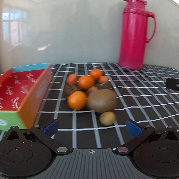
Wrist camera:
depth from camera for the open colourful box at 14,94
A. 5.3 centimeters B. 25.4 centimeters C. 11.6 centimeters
B.
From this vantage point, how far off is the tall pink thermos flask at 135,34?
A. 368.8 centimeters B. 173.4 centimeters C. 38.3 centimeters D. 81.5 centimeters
C.
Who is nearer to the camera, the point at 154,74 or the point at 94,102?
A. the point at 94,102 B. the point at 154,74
A.
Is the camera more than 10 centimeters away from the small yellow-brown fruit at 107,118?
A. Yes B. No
A.
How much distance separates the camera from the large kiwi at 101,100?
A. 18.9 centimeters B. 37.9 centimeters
A.
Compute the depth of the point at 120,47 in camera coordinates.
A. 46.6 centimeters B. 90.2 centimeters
A.
